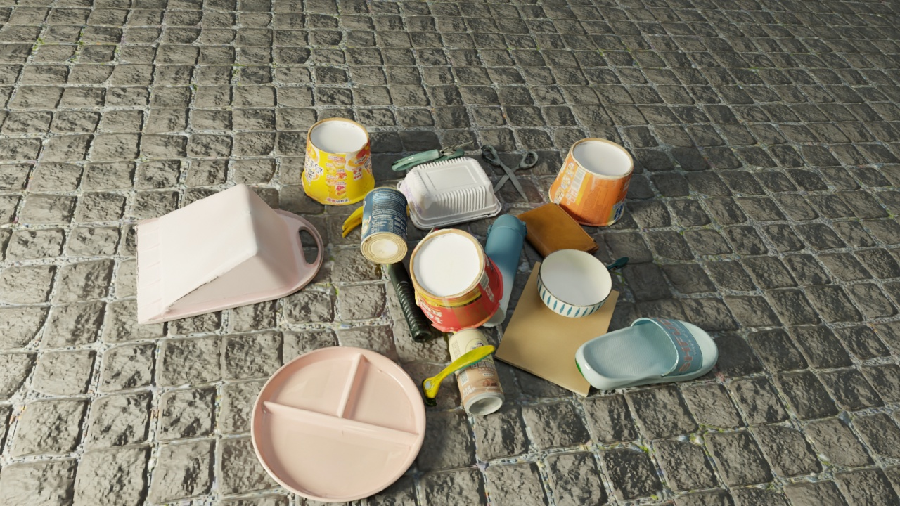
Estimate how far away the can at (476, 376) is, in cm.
93.0
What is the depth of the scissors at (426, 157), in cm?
121.8
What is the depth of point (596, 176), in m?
1.174
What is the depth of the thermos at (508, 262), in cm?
107.8
